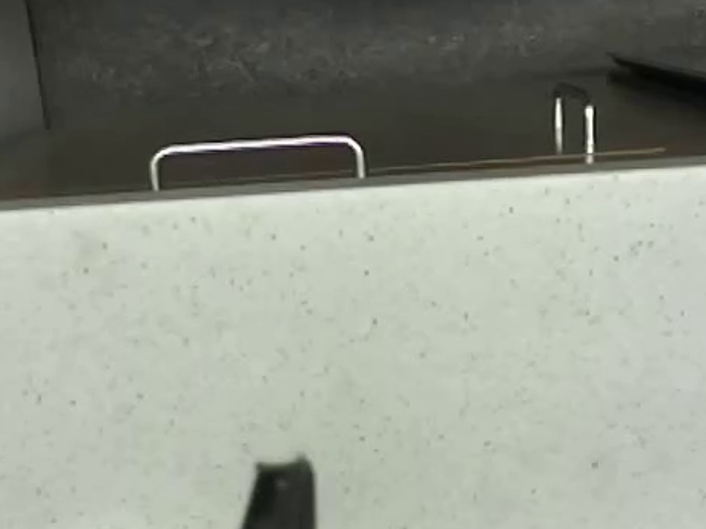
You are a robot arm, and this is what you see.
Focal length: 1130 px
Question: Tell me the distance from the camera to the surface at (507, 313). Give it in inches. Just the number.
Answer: 18.3

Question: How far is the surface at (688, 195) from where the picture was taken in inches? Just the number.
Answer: 17.9

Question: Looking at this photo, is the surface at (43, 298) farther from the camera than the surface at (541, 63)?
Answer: Nope

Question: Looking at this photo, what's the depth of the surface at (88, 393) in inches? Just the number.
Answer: 18.6

